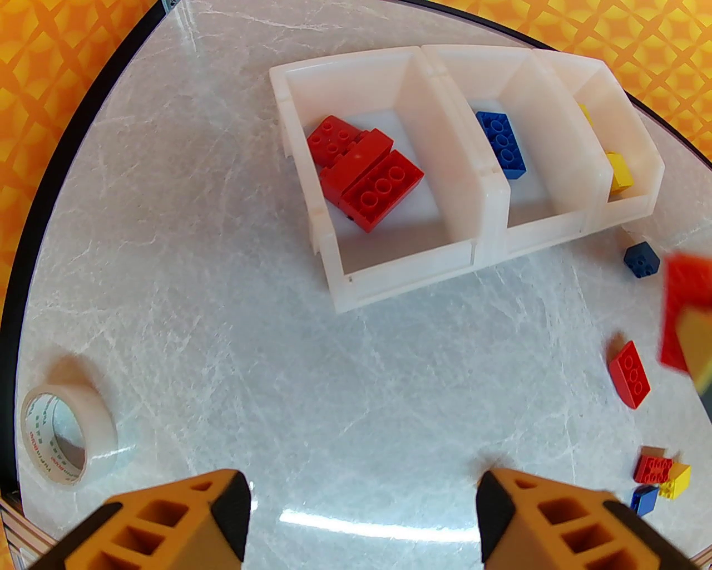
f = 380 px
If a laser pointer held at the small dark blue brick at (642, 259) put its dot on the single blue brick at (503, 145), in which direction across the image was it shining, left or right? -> left
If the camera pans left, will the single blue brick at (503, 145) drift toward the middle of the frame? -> no
